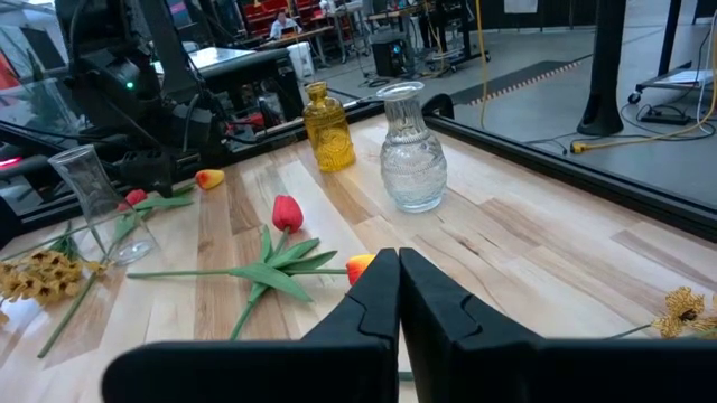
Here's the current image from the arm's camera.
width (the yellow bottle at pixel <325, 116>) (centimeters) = 6.1
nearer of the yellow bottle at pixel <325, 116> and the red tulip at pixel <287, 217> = red tulip
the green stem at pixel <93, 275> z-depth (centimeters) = 43.5
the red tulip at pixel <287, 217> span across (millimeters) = 33
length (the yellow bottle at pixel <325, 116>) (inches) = 5.2
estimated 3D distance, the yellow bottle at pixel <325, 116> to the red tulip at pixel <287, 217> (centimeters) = 18.8
